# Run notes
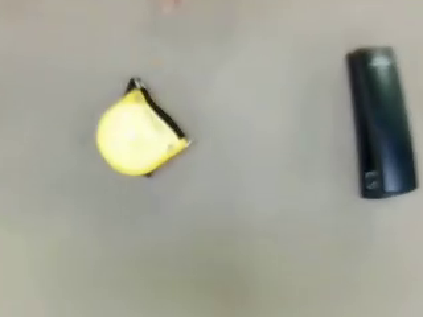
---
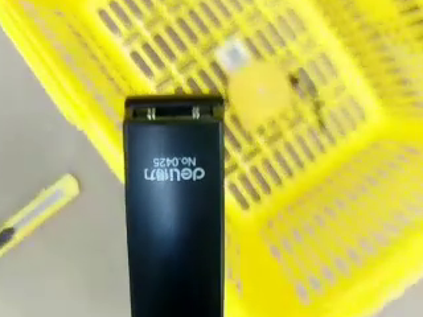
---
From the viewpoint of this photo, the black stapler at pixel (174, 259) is 117 mm away.
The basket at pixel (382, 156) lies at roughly 435 mm from the camera.
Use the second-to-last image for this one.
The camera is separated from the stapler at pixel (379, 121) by 333 mm.
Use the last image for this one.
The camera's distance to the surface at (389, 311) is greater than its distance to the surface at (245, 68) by 69 mm.
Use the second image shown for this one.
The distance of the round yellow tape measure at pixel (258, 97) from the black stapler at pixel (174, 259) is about 349 mm.
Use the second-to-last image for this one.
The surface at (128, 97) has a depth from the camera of 359 mm.
